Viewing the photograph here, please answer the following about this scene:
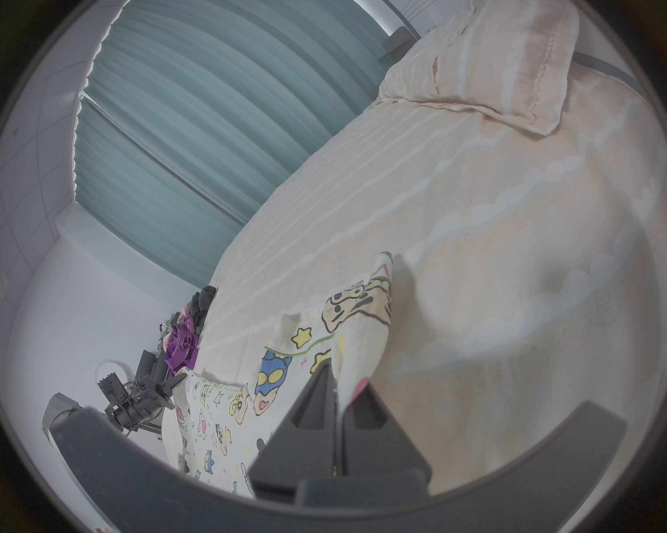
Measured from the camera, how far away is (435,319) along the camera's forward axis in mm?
96

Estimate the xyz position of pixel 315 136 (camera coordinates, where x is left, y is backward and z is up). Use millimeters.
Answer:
(118, -1035, 872)

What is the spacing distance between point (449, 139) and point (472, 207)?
12.4 centimetres

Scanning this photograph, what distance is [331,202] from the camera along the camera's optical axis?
0.299 meters

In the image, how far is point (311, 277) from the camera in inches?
8.53

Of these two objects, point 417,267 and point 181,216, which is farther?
point 181,216

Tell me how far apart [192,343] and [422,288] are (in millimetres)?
740

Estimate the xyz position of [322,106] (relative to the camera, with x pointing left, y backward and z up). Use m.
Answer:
(0.070, -0.897, 1.015)

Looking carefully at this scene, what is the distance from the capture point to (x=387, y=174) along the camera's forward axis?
220 mm

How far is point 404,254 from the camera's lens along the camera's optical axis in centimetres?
13.8

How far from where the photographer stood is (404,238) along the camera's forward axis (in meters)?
0.146

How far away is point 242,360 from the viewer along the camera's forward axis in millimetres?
234

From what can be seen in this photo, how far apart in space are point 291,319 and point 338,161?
41.3 centimetres

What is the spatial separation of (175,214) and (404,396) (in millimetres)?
2123

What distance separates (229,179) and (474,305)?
5.297ft

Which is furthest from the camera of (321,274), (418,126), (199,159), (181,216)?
(181,216)

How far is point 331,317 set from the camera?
139 millimetres

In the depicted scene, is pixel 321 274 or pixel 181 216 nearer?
pixel 321 274

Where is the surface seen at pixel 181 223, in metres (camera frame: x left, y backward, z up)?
(1.538, -1.452, 0.432)

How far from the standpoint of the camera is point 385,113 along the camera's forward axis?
1.273 ft

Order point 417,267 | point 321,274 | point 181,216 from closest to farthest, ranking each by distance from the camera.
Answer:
point 417,267
point 321,274
point 181,216

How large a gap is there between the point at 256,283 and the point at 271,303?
0.125 m
